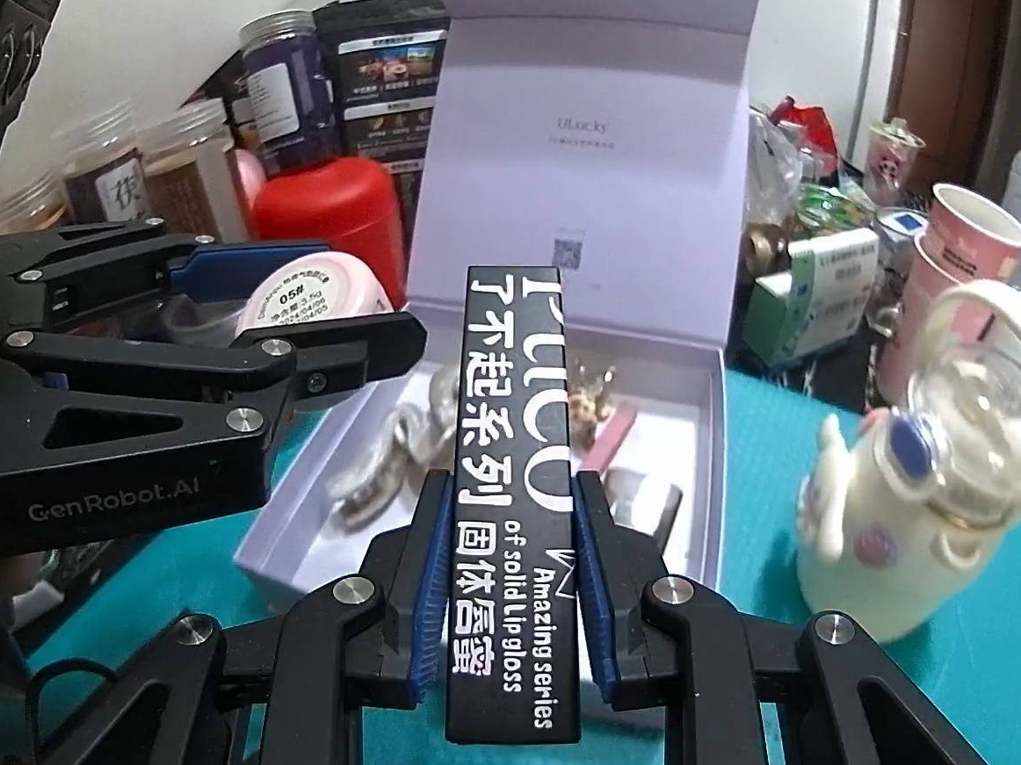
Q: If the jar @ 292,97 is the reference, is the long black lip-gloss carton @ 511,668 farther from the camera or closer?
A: closer
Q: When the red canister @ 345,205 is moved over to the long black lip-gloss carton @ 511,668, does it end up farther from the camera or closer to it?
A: closer
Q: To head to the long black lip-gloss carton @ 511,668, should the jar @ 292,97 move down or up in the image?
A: down
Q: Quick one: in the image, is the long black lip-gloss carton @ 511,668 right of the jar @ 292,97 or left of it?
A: right
